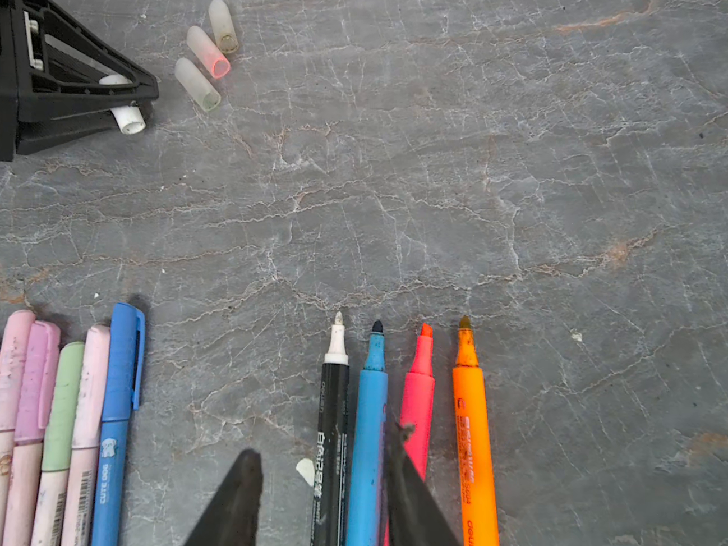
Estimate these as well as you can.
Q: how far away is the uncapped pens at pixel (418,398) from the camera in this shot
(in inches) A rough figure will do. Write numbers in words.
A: seven inches
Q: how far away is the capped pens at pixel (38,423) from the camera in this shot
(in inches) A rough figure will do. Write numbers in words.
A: eight inches
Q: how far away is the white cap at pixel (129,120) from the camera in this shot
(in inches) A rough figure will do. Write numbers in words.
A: ten inches
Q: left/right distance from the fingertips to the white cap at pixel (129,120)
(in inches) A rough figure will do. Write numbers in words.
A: left five inches
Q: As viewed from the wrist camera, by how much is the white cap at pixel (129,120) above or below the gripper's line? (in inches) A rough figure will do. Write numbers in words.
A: up two inches
